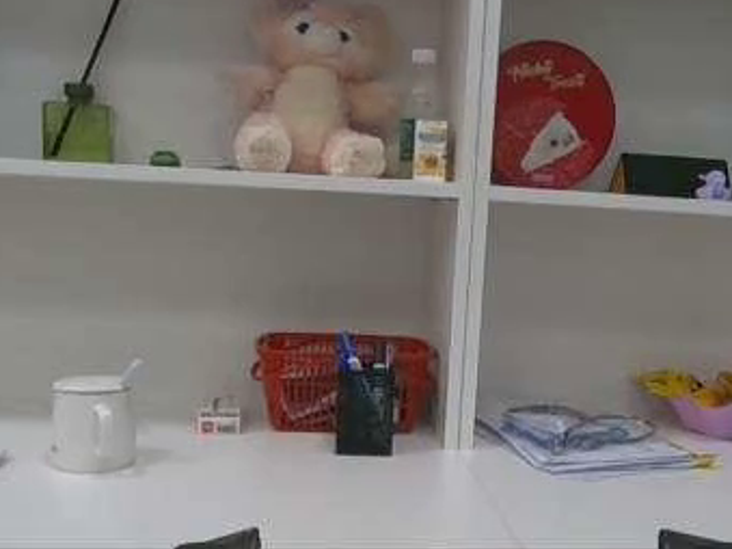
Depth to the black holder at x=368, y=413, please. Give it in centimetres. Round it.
about 105 centimetres
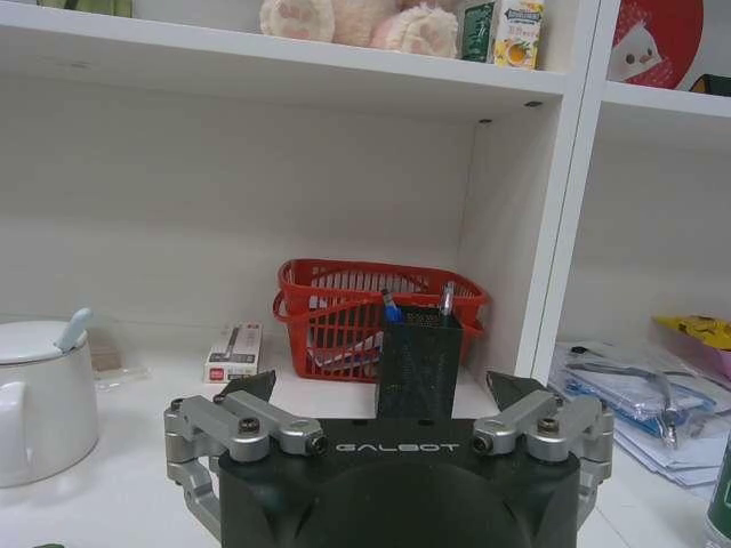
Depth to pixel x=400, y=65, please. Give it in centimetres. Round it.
about 39 centimetres
